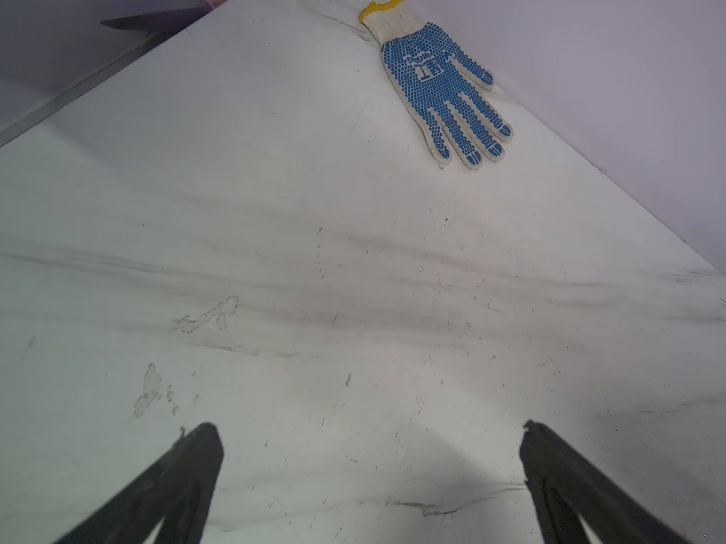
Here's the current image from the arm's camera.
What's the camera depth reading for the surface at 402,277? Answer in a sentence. It's about 10.9 in away.
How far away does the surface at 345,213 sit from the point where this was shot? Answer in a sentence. That's 11.0 in.
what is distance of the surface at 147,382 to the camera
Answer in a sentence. I'd estimate 8.1 in.
